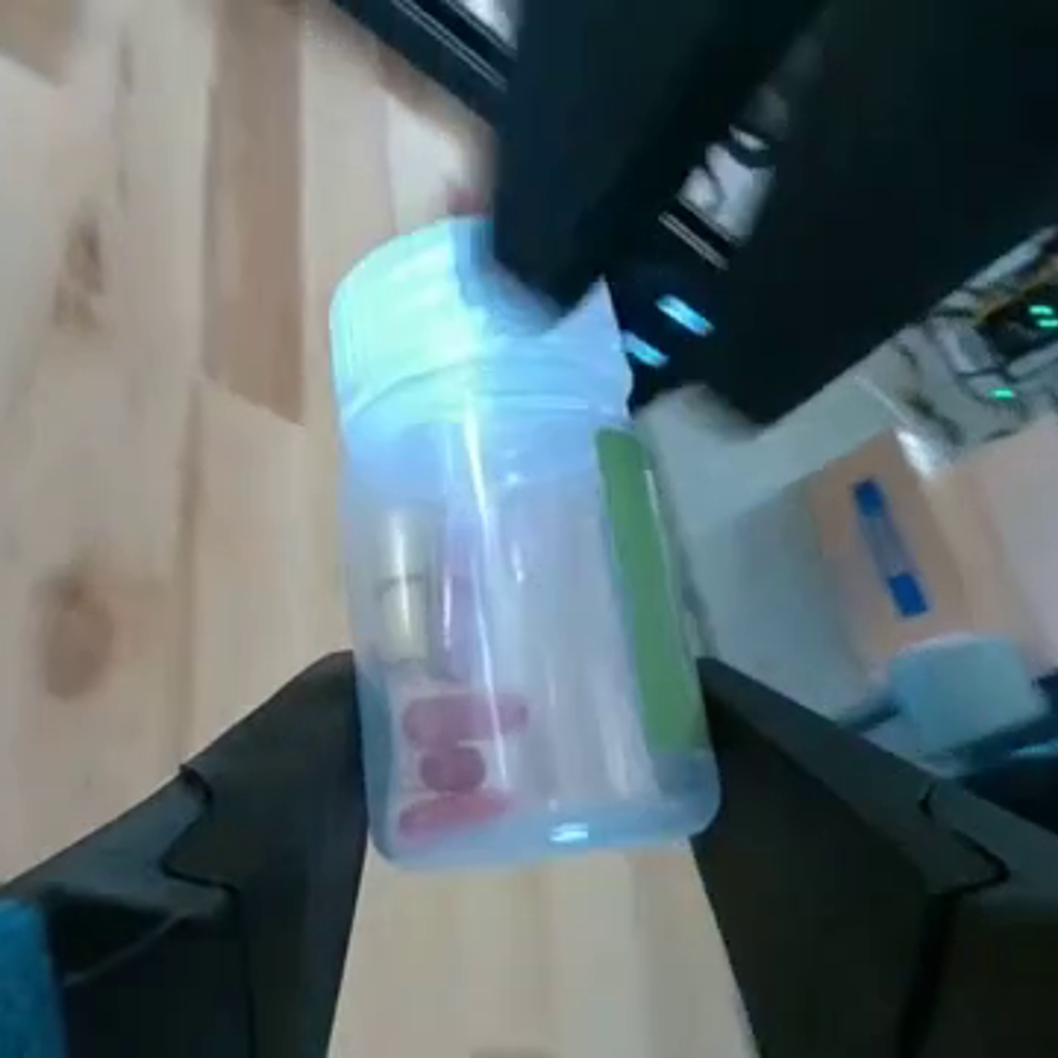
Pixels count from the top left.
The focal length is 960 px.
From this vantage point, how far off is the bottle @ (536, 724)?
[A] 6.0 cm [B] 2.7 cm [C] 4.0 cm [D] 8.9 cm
D
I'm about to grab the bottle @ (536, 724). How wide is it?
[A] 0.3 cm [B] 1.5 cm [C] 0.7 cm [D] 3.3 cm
D
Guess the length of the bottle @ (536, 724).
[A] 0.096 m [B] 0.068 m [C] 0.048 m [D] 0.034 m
B
